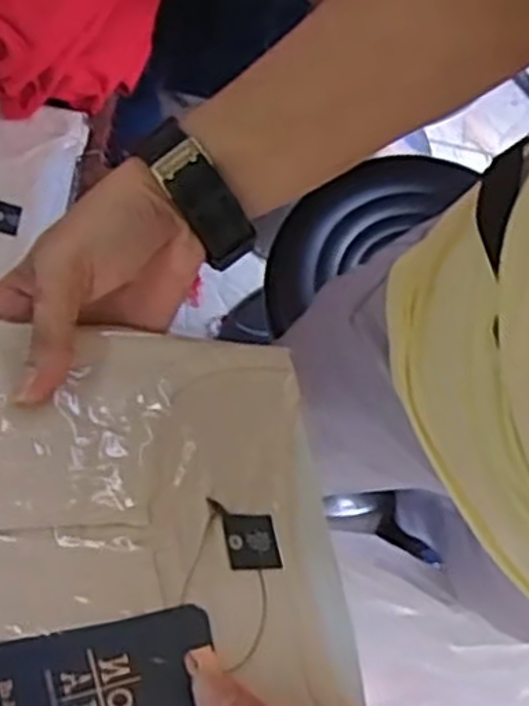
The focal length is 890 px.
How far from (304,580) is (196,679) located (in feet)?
0.24

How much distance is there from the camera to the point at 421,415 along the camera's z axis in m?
0.53

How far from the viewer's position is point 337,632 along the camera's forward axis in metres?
0.39

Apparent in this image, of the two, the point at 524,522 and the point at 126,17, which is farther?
the point at 126,17

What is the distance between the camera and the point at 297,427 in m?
0.43

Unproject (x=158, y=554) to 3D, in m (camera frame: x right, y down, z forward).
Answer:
(-0.044, 0.083, 0.367)

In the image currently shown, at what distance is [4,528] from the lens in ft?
1.13

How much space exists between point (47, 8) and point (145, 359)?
0.42 metres

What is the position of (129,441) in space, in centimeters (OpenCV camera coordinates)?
(-6.1, 3.9, 39.3)

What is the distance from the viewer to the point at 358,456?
653 millimetres

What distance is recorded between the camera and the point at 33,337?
0.38 m

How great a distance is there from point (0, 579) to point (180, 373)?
0.425ft

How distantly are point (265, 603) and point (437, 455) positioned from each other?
186 millimetres

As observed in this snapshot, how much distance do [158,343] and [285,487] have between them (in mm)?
90

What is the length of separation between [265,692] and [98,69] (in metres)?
0.55

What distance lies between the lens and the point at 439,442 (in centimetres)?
51.9

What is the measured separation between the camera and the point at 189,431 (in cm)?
40.8

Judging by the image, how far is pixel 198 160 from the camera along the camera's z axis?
397 mm

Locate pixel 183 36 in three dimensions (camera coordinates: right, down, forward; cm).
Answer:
(-8.5, -32.6, 90.8)
